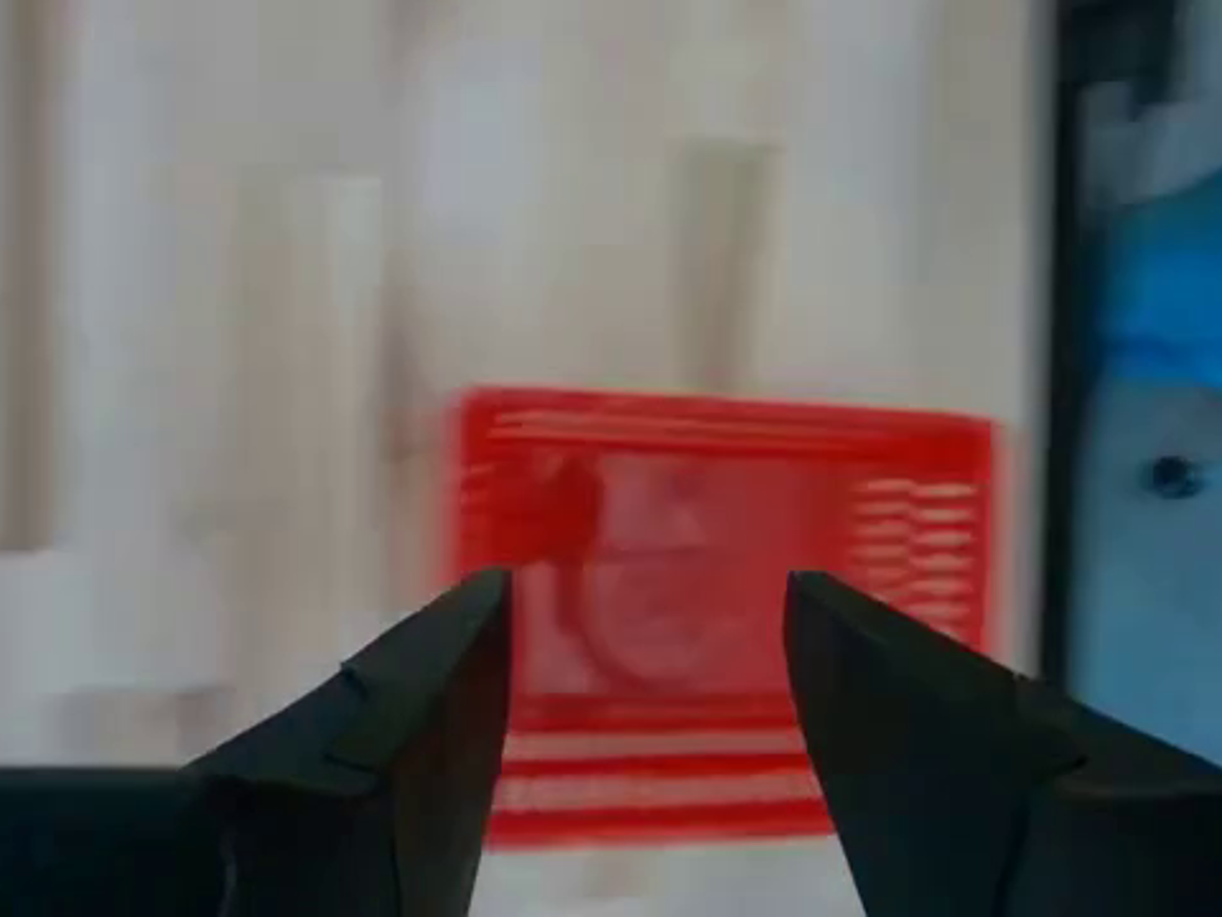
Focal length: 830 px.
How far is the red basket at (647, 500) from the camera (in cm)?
27.1
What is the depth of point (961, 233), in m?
0.289
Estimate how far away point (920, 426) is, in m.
0.285
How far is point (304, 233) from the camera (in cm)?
24.5
